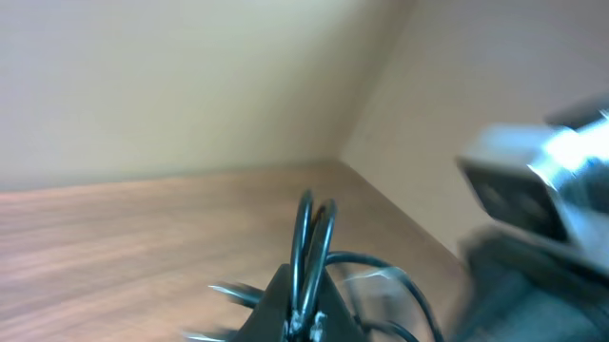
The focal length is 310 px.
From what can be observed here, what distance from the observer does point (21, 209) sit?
47.1 cm

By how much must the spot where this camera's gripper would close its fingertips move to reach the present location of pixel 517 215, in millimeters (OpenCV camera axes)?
(102, -13, 50)

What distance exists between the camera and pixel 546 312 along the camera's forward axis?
126mm

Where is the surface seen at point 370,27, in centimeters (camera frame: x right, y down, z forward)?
(16.6, -36.7, 77.6)

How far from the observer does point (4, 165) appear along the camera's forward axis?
18.61 inches

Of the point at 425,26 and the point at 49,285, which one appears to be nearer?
the point at 49,285

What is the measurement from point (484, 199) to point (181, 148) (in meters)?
0.611

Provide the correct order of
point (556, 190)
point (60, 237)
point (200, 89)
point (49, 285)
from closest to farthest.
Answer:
1. point (556, 190)
2. point (49, 285)
3. point (60, 237)
4. point (200, 89)

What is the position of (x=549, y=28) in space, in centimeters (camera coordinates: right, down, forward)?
(50.2, -29.4, 62.6)

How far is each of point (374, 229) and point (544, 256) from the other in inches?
25.27

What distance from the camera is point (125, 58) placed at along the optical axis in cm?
48.8

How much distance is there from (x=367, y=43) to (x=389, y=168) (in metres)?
0.363

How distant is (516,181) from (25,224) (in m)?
0.603

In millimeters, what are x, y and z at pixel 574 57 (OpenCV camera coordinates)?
(531, -226, 602)

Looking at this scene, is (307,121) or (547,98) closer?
(547,98)

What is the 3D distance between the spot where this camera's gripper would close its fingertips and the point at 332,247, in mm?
586

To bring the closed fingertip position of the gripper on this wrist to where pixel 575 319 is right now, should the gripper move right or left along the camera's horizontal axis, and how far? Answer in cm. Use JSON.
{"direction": "right", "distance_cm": 10.8}

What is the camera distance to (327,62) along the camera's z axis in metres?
0.760

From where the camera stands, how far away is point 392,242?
761 mm

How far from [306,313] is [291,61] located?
68.1 cm

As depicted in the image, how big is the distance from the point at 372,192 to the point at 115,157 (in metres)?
0.683

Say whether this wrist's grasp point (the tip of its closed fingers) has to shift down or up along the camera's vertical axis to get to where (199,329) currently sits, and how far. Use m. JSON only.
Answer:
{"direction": "down", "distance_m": 0.181}

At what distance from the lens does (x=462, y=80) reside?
29.68 inches

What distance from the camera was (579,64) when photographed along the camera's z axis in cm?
59.7

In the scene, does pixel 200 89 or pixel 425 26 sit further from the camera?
pixel 425 26

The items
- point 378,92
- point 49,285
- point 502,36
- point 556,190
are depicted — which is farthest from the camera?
point 378,92

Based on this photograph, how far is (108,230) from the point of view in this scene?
0.496 m
